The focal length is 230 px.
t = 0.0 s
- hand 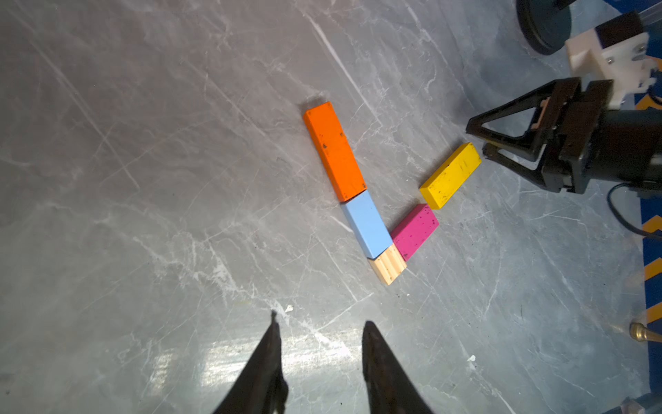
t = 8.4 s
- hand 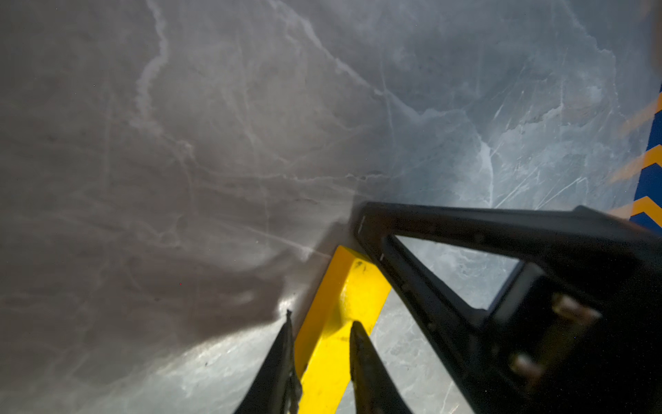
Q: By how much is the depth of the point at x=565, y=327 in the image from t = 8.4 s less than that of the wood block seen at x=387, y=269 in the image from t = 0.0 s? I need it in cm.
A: 17.9 centimetres
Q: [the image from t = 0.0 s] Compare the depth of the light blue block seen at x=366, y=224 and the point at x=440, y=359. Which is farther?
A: The point at x=440, y=359
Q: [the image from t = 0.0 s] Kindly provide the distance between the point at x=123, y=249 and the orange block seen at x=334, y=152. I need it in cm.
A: About 18.8 centimetres
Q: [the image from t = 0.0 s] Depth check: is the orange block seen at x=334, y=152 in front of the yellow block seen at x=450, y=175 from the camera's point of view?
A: Yes
